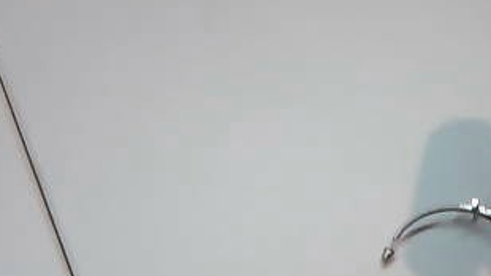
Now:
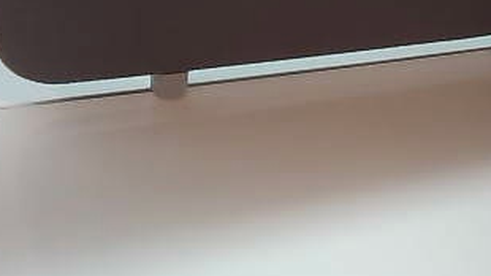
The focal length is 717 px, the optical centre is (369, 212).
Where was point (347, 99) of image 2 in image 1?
out of view
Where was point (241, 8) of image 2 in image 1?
out of view
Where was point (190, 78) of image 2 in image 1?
out of view
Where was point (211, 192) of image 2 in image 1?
out of view
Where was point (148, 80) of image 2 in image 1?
out of view
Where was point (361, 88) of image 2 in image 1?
out of view
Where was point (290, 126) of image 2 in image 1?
out of view
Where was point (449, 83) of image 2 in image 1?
out of view
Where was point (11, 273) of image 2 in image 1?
out of view
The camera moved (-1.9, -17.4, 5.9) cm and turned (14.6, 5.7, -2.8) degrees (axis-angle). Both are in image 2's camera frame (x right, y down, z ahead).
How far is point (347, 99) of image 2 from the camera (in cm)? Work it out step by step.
Match in image 1: out of view, so can't triangulate
Estimated depth ≈ 52.2 cm
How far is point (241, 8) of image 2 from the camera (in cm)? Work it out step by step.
Match in image 1: out of view, so can't triangulate
Estimated depth ≈ 44.1 cm
